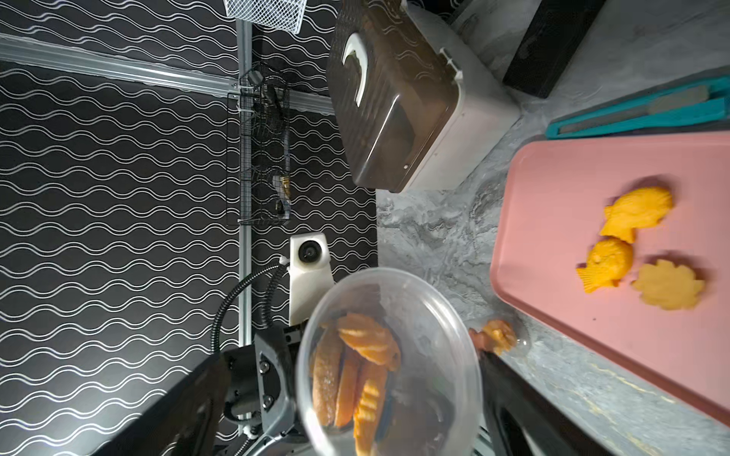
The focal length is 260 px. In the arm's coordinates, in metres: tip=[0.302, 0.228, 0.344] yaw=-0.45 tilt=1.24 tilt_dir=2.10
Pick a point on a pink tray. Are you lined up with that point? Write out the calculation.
Pink tray: at (566, 178)
Spot straight below the gripper: (715, 303)
Offset right in the image ≈ -0.099 m
Offset up in the image ≈ 0.125 m
Image right, in the arm's axes = (cos(yaw), sin(yaw)) = (cos(-0.45), sin(-0.45)) = (0.900, -0.435)
Image up, in the arm's axes = (-sin(yaw), cos(yaw)) = (0.435, 0.900)
Move = offset right * image right + offset up * image up = -0.099 * (0.900, -0.435) + 0.125 * (0.435, 0.900) = (-0.035, 0.156) m
Goal = tip + move = (0.302, 0.228) + (-0.035, 0.156) = (0.267, 0.384) m
Distance to move = sqrt((-0.035)^2 + 0.156^2) = 0.160 m
Lined up (within 0.02 m)? 0.160 >= 0.02, so no
